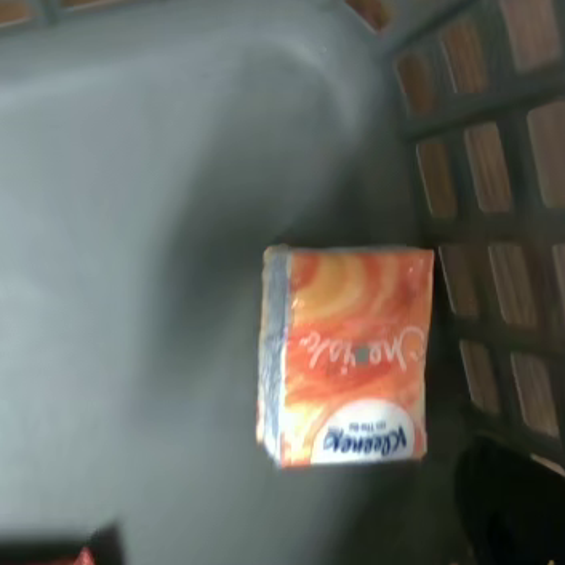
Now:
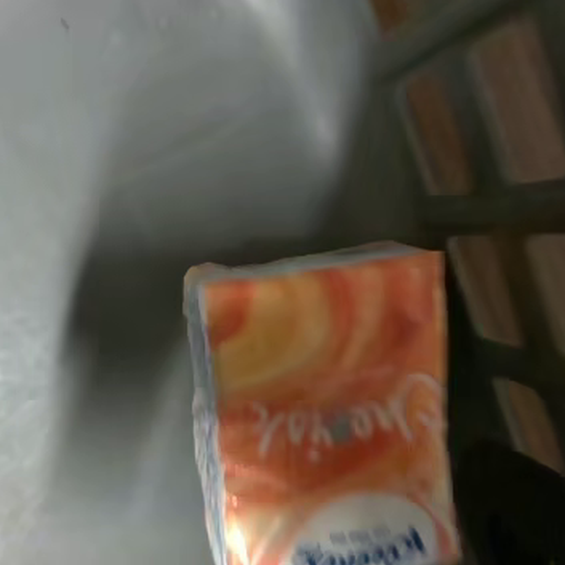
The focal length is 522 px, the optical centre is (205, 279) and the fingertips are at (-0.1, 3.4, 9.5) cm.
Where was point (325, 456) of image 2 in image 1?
[351, 372]
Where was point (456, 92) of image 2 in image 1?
[451, 155]
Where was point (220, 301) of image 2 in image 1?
[299, 263]
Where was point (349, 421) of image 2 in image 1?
[368, 351]
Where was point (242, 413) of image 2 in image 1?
[304, 337]
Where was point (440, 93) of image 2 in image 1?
[442, 154]
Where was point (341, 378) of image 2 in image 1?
[367, 322]
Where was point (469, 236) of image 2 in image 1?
[450, 245]
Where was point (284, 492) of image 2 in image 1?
[323, 392]
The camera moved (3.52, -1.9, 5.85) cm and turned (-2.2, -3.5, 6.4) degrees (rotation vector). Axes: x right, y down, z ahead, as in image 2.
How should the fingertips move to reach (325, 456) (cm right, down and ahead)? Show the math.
Match in image 1: (351, 372)
Lens distortion: small
Without the rotation = (351, 372) rotated by (2.2, 3.5, -6.4) degrees = (394, 334)
Disparity in y = 334 - 456 = -122 px
Pixels from centre = 334 - 279 = 55 px
Depth = (focal length * move down - pixels from centre * move ahead) / disparity = (522 * (-1.9) - 55 * 5.85) / (-122) = (-991.8 - 321.75) / (-122) = -1313.55 / (-122) = 10.8 cm
Right of the camera = (x - centre x) * depth / focal length = (325 - 205) * 10.8 / 522 = 2.5 cm
Down from the camera = (y - centre y) * depth / focal length = (456 - 279) * 10.8 / 522 = 3.7 cm
Offset = (right, down, depth) - fingertips = (2.5, 3.7, 10.8) - (-0.1, 3.4, 9.5) = (2.6, 0.3, 1.3) cm
Between the fingers? maybe
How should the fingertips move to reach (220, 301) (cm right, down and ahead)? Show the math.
Match in image 1: (299, 263)
Lens distortion: small
Without the rotation = (299, 263) rotated by (2.2, 3.5, -6.4) degrees = (329, 230)
Disparity in x = 329 - 220 = 109 px
Pixels from centre = 329 - 205 = 124 px
Depth = (focal length * move right - pixels from centre * move ahead) / disparity = (522 * 3.52 - 124 * 5.85) / 109 = (1837.44 - 725.4) / 109 = 1112.04 / 109 = 10.2 cm
Right of the camera = (x - centre x) * depth / focal length = (220 - 205) * 10.2 / 522 = 0.3 cm
Down from the camera = (y - centre y) * depth / focal length = (301 - 279) * 10.2 / 522 = 0.4 cm
Offset = (right, down, depth) - fingertips = (0.3, 0.4, 10.2) - (-0.1, 3.4, 9.5) = (0.4, -3.0, 0.7) cm
Between the fingers? no
